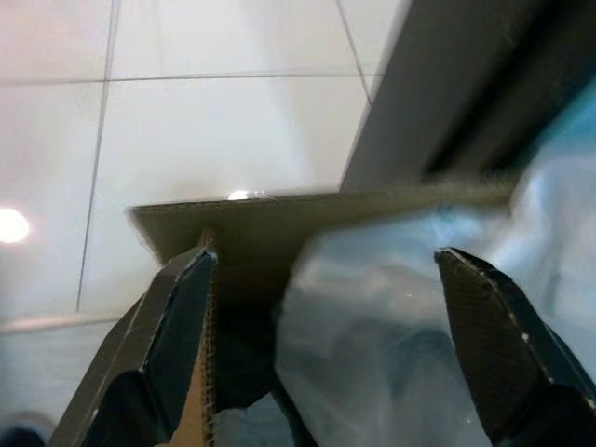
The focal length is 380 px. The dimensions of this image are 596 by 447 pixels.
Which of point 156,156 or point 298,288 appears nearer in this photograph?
point 298,288

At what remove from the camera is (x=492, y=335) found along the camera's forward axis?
8.3 cm

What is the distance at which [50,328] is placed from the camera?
2.175 feet

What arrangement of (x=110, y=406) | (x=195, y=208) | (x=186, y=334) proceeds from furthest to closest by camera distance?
(x=195, y=208)
(x=186, y=334)
(x=110, y=406)

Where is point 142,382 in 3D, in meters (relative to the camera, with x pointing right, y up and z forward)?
(-0.029, -0.029, 0.067)

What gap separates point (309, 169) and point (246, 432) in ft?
2.061

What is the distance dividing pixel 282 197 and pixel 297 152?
64.4 cm

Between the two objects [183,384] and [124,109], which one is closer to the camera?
[183,384]

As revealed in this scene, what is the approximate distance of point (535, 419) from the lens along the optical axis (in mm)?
71

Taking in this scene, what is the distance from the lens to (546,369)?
68mm

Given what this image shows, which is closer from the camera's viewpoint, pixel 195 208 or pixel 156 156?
pixel 195 208

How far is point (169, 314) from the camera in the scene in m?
0.078

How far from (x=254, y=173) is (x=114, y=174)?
308 millimetres

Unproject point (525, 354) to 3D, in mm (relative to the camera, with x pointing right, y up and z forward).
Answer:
(43, -26, 73)

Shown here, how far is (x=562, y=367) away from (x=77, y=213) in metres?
0.881

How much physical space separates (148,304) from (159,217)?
18.2 cm

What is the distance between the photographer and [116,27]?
1072mm

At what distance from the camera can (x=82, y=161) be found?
0.844 m

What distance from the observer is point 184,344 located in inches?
3.30

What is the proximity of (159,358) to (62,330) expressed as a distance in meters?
0.732

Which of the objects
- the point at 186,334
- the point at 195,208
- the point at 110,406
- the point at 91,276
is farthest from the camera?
the point at 91,276

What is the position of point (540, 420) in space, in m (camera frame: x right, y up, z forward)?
(0.044, -0.037, 0.070)

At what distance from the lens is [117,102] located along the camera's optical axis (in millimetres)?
923
